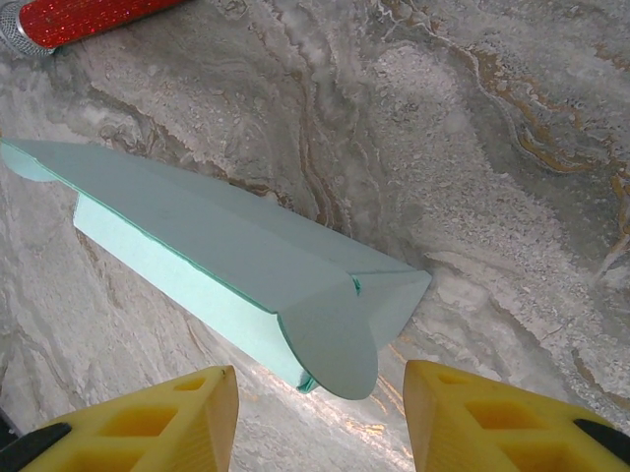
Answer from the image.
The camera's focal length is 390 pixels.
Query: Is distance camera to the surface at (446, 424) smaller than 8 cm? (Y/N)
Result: Y
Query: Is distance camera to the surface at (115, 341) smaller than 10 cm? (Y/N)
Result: N
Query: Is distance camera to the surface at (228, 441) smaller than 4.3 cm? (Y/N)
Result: N
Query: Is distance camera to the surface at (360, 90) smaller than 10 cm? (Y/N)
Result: N
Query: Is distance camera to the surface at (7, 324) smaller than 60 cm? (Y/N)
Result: Y
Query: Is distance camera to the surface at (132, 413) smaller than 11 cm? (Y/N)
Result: Y
